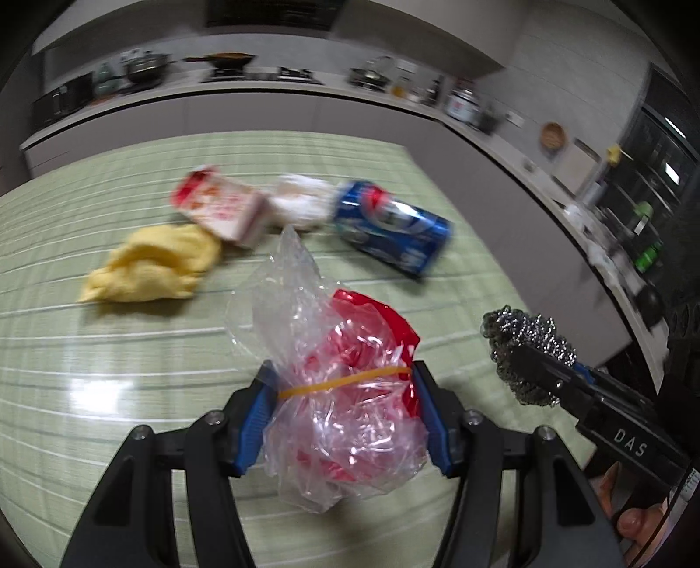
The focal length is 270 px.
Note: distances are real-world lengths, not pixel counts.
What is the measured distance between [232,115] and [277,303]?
162.2 cm

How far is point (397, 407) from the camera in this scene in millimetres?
87

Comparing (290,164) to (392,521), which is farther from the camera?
(290,164)

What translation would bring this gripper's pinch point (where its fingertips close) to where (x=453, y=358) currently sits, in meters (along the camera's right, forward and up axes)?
(0.100, 0.091, -0.020)

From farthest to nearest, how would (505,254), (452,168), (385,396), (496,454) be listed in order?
(452,168) > (505,254) > (385,396) > (496,454)

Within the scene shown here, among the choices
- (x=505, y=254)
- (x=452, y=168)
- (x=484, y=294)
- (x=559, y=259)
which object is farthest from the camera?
(x=452, y=168)

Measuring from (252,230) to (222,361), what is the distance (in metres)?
0.118

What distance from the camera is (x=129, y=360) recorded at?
0.152 m

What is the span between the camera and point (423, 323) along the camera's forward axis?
0.781 ft

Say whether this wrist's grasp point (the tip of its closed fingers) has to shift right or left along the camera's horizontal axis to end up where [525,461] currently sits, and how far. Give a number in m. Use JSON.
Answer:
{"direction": "right", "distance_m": 0.058}

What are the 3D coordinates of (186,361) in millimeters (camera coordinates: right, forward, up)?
(-113, 167, -46)

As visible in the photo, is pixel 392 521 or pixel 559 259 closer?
pixel 392 521

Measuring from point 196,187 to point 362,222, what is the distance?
0.583 feet

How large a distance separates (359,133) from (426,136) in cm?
52.4

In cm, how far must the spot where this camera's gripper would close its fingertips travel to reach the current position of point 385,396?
4.4

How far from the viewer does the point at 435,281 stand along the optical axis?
10.93 inches

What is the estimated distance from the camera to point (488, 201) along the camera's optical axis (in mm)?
1343

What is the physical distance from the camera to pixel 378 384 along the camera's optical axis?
0.090 metres

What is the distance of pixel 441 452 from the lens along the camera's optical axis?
0.066 meters

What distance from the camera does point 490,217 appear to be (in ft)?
4.448

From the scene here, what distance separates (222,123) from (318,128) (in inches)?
23.48

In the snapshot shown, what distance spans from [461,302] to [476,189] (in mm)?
1495

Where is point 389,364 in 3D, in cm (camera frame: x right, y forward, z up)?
(1.8, 9.6, -2.5)

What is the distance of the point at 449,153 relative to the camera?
153.8 centimetres

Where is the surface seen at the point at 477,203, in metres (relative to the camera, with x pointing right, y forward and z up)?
(0.837, 1.426, 0.578)

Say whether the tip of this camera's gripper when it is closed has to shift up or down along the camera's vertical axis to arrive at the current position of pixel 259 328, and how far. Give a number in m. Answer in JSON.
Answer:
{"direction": "up", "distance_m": 0.024}

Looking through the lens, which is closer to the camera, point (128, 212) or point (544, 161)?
point (128, 212)
